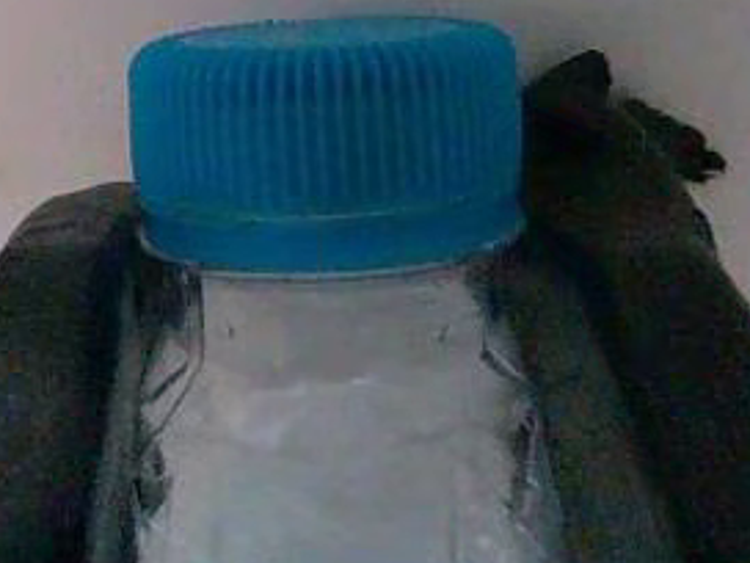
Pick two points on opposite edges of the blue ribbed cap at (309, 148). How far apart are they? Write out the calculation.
Physical size ≈ 2.9 cm
Edge pixels: (129, 155), (521, 140)
Size in the image = sqrt((521 - 129)^2 + (155 - 140)^2) = 392 px
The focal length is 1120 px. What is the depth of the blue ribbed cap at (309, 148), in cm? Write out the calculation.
Depth = focal length * physical size / size in the image = 1120 * 2.9 / 392 = 8.3 cm
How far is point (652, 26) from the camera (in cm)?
9.5
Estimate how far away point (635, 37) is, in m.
0.095
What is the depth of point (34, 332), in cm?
7.2
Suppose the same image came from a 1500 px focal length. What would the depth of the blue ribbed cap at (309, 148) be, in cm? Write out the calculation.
Depth = focal length * physical size / size in the image = 1500 * 2.9 / 392 = 11.1 cm
